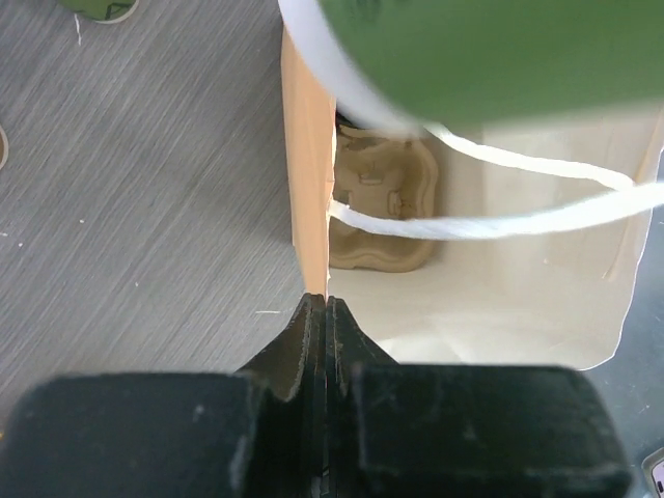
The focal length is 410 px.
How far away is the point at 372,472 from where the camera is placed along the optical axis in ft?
0.107

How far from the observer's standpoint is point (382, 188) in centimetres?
38.9

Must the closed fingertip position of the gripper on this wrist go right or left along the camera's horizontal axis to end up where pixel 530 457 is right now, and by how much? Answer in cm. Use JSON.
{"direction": "right", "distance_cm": 1.8}

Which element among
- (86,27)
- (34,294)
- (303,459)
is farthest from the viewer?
(34,294)

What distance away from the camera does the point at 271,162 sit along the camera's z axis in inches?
14.90

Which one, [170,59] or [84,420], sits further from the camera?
[170,59]

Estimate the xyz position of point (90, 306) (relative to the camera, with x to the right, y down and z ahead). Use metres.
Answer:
(-0.225, 0.051, 0.375)

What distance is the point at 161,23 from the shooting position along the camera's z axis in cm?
34.1

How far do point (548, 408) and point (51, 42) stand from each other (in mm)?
428

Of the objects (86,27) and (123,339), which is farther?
(123,339)

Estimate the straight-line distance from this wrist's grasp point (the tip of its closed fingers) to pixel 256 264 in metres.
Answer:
0.255

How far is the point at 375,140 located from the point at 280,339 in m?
0.308

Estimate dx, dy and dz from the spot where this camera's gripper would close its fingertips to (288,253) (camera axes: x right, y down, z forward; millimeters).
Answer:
(-40, -16, 249)

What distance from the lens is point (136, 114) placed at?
0.351m

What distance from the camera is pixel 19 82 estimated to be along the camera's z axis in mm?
331

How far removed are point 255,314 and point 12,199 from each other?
9.19 inches

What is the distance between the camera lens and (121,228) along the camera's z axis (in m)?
0.367

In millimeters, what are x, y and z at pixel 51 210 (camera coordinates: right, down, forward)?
(-247, -36, 354)

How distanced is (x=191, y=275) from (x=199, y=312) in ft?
0.124

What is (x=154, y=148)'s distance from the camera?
1.177 ft

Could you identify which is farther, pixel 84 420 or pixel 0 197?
pixel 0 197

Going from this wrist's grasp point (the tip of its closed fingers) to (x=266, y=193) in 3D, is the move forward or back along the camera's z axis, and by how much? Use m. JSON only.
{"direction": "forward", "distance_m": 0.234}

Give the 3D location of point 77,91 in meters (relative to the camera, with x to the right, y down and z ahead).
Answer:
(-0.216, -0.134, 0.340)

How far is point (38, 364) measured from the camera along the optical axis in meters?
0.377

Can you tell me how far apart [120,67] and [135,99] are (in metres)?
0.027

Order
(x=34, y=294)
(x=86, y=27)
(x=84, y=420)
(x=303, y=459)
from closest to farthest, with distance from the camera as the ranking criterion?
(x=84, y=420)
(x=303, y=459)
(x=86, y=27)
(x=34, y=294)

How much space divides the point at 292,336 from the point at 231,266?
0.303 metres
